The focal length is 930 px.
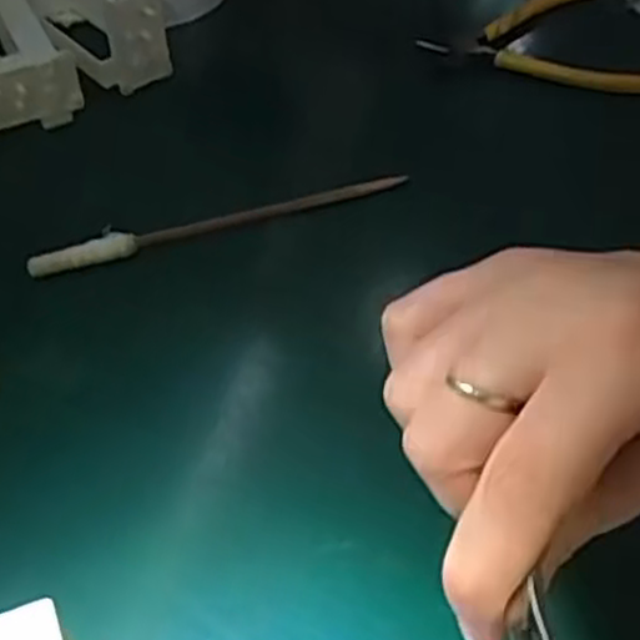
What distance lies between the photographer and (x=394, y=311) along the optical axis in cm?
26.9

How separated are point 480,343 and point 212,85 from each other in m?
0.637

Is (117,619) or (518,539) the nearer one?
(518,539)

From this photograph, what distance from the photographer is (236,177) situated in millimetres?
883

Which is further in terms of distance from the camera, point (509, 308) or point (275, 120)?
point (275, 120)

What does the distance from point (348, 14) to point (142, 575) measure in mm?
519

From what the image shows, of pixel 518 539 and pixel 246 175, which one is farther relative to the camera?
pixel 246 175

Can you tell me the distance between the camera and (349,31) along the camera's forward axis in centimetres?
76.3

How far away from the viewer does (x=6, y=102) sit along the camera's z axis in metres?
0.549

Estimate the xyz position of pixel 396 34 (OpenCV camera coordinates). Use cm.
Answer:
(6.1, -23.2, 76.0)

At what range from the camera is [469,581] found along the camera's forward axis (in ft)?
0.718

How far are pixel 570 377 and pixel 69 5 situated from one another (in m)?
0.570

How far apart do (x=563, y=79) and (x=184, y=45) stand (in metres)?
0.340

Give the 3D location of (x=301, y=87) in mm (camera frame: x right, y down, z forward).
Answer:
(-17, -204, 818)

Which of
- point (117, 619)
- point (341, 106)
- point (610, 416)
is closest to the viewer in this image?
point (610, 416)

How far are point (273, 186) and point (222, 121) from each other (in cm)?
8.4

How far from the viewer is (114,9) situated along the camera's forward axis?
558mm

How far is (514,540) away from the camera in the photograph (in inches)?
8.42

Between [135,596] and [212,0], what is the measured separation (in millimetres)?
455

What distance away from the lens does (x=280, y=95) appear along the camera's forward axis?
825mm

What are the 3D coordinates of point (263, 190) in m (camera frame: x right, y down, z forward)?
(-0.055, -0.125, 0.894)

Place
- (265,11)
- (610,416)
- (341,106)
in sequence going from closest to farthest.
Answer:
(610,416) → (265,11) → (341,106)

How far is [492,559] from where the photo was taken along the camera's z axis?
215 millimetres
